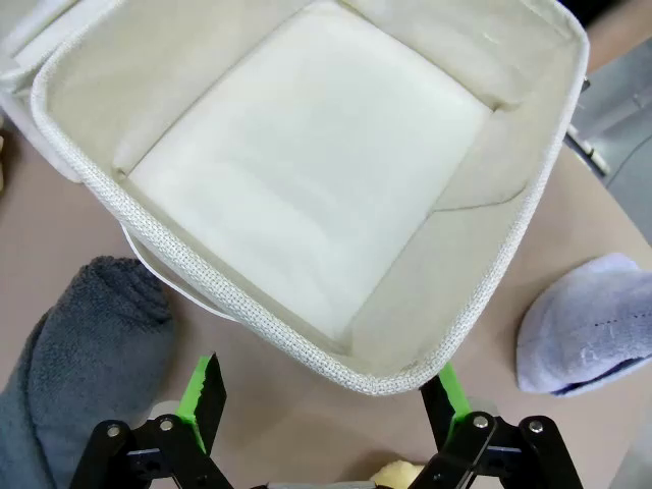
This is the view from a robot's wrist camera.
**Give me the depth of the light-blue cone towel @ (593, 324). [centimetres] Just the number.**
16.6

**Between point (642, 319) and the grey roll @ (82, 358), what's closest to the camera?**
point (642, 319)

**Of point (403, 17) and point (233, 410), which one is farther from the camera?**
point (403, 17)

**Could you check if point (645, 224) is closer to the camera than 300cm?**
yes

**Say the depth of point (47, 252). [centimetres] Just the number.**
22.7

**Quick one: depth of point (159, 59), in centimetres? Just the number.**
19.2

